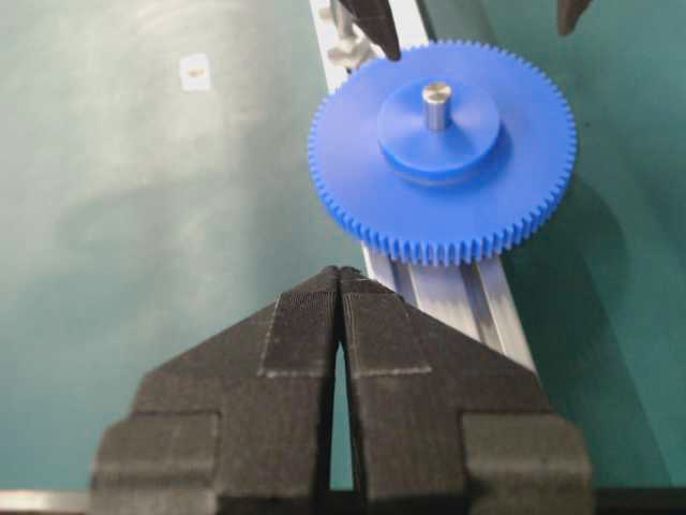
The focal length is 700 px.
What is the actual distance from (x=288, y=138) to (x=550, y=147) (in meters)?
0.16

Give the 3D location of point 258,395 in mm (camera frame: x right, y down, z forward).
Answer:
(-10, 16, 89)

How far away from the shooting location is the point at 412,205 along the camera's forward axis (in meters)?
0.28

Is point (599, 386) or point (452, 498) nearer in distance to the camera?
point (452, 498)

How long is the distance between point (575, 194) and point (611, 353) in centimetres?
8.6

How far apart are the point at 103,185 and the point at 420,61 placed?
19.5 centimetres

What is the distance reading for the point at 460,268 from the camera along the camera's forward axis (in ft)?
1.06

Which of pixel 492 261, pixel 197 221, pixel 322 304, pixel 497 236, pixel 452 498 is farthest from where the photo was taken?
pixel 197 221

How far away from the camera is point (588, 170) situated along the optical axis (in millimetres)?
357

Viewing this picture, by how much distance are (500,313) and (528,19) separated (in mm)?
204

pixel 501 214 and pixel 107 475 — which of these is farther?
pixel 501 214

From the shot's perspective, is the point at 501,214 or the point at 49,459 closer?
the point at 501,214

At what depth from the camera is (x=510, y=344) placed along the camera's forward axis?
0.30 meters

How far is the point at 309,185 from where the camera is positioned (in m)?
0.38

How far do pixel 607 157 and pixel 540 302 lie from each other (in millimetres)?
92

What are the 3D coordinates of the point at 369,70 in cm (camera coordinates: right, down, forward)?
(1.4, -9.2, 32.4)

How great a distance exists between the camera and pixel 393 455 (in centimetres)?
8.3

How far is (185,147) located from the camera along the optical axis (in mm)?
404

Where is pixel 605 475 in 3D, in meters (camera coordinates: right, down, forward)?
(0.108, 0.085, 0.283)

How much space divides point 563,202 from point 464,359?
271mm

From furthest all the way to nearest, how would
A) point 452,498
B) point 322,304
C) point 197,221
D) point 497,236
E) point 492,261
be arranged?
point 197,221
point 492,261
point 497,236
point 322,304
point 452,498

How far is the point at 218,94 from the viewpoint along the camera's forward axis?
0.42 m

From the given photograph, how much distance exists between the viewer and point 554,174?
0.28 meters
